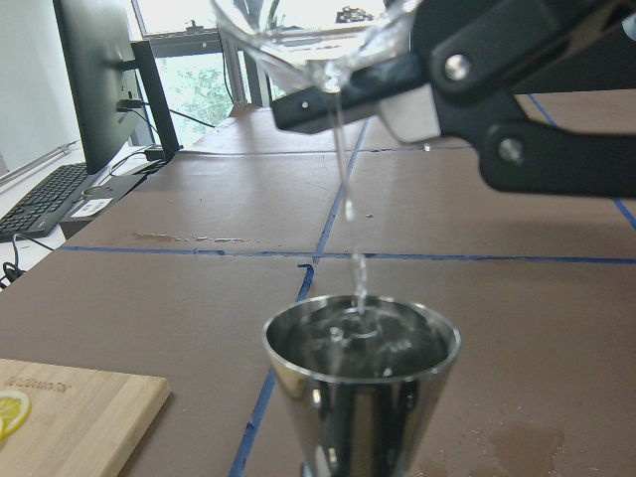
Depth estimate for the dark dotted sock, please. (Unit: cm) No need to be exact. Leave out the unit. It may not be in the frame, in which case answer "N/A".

N/A

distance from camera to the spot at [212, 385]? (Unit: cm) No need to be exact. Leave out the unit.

42

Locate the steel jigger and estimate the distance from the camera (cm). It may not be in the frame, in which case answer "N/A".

[359, 368], 13 cm

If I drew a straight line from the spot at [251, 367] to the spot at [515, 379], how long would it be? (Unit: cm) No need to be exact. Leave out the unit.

23

